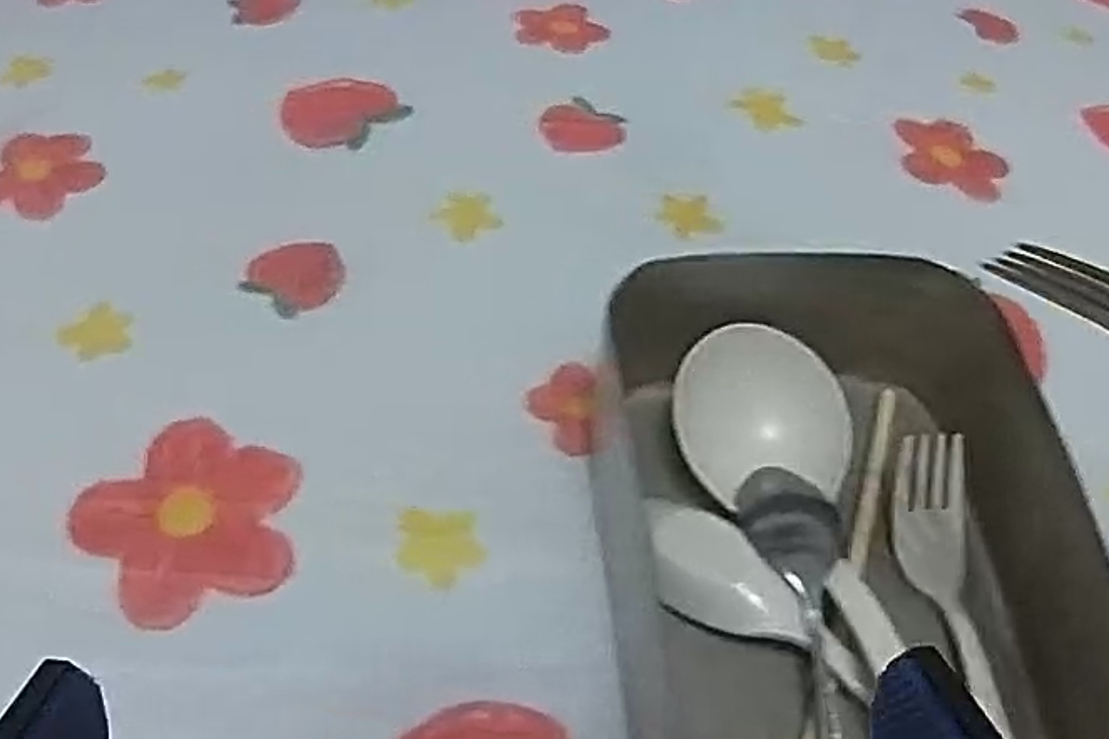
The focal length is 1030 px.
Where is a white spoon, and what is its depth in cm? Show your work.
Pixel: (758, 398)
Edge pixels: (672, 423), (847, 405)
Size in the image = √((847 − 672)² + (423 − 405)²) = 176 px
Physical size ≈ 5.2 cm
Depth = focal length × physical size ÷ size in the image = 1030 × 5.2 ÷ 176 = 30.4 cm
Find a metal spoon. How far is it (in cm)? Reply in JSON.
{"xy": [795, 527], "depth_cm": 27.2}
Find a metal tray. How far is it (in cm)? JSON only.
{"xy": [711, 708], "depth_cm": 25.4}
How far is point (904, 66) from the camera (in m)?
0.459
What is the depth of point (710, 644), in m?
0.265
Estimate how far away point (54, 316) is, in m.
0.336
